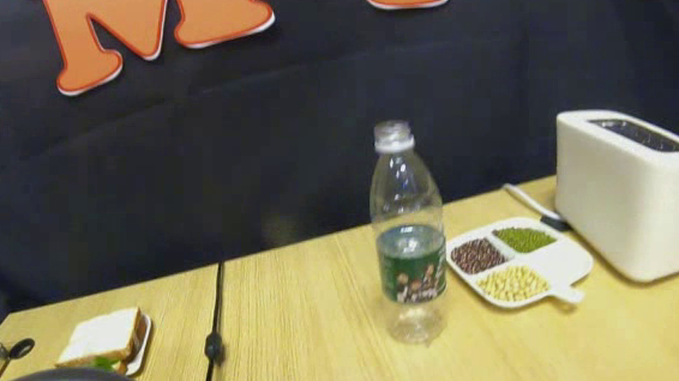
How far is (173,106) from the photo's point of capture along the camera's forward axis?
20.78 inches

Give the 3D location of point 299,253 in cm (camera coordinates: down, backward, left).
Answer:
(10.5, -55.6, 5.8)

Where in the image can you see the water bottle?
(408, 230)

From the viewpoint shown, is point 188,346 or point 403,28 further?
point 403,28

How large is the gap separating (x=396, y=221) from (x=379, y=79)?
1.218 ft

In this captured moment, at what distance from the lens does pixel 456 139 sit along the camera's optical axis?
25.64 inches

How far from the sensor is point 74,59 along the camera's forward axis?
17.47 inches

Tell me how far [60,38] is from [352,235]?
568 mm

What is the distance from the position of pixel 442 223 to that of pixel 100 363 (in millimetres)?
386

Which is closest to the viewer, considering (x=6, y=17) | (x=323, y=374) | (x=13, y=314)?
(x=323, y=374)

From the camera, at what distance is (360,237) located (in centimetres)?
56.7

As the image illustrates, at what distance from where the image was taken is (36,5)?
0.39 m

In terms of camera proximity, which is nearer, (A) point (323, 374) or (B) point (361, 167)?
(A) point (323, 374)

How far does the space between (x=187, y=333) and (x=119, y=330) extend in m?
0.09

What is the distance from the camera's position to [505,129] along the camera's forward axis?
66.1 centimetres

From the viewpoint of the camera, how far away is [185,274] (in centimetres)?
54.9

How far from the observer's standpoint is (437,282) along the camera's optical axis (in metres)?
0.32

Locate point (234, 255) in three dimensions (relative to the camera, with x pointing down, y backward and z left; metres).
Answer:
(0.129, -0.642, 0.182)
